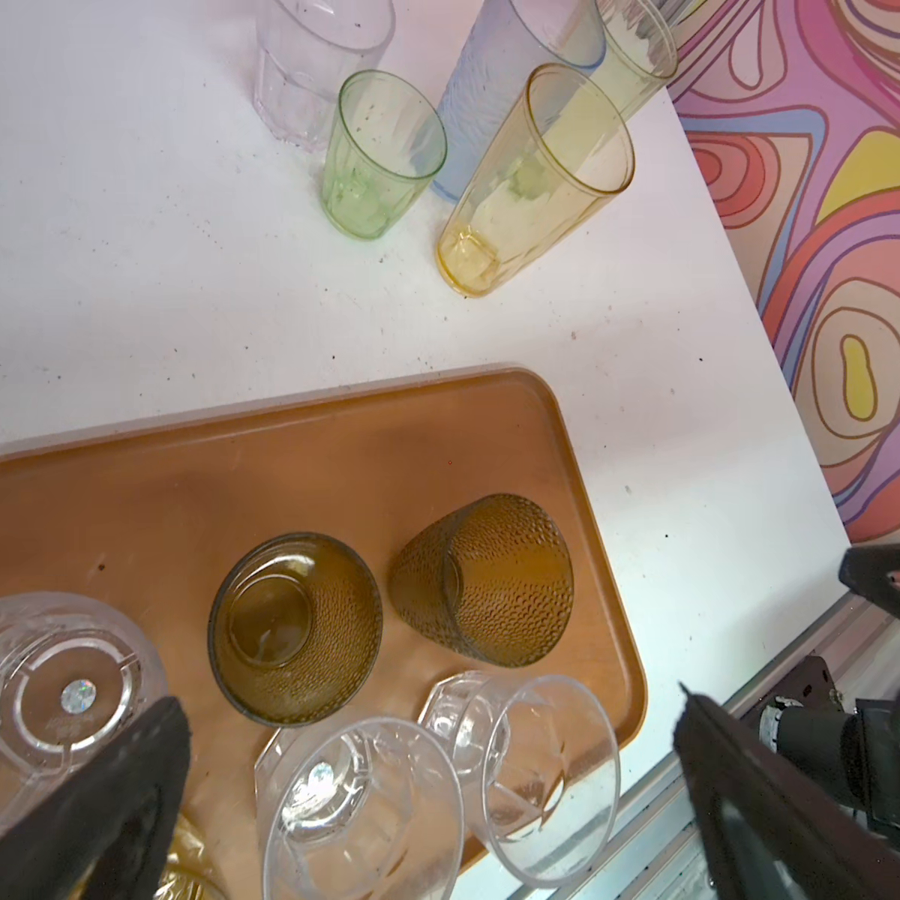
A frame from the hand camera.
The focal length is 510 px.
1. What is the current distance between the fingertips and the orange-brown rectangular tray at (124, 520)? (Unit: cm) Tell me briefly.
Estimated at 23.3 cm.
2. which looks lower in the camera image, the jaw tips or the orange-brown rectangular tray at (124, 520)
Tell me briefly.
The jaw tips are lower in the camera image.
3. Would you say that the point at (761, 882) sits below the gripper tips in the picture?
Yes.
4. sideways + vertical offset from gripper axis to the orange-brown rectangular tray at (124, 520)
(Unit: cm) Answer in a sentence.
Move the gripper 15.8 cm to the left and 6.5 cm down.
